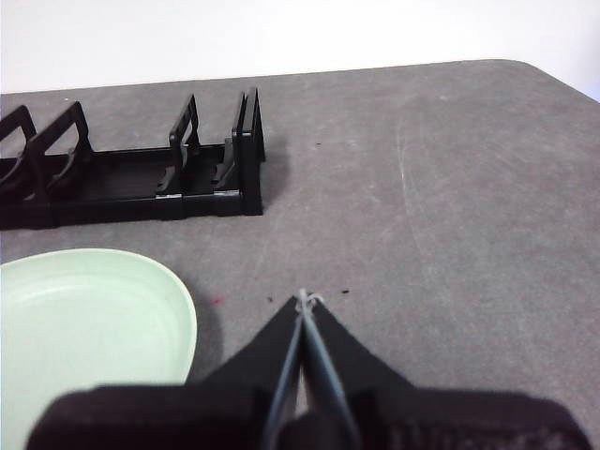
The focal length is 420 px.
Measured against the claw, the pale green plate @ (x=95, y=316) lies left.
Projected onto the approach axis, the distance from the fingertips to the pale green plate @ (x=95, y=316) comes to 13 centimetres.
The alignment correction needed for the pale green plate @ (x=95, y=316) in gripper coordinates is 14 centimetres left and 9 centimetres down.
